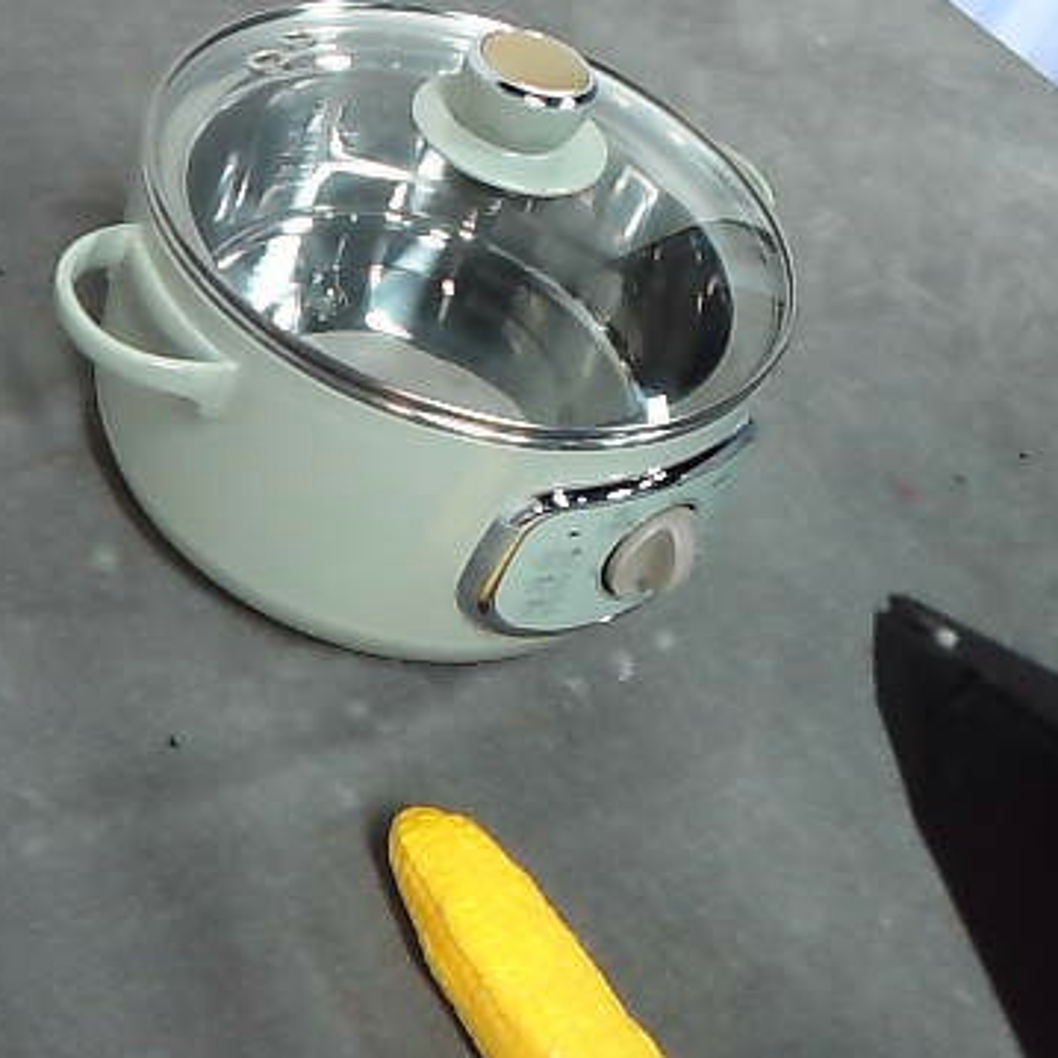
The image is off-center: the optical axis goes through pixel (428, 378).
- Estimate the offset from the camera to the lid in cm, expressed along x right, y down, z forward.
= [7.5, -3.9, 56.6]
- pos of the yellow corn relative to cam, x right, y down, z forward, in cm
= [3.2, 17.6, 36.7]
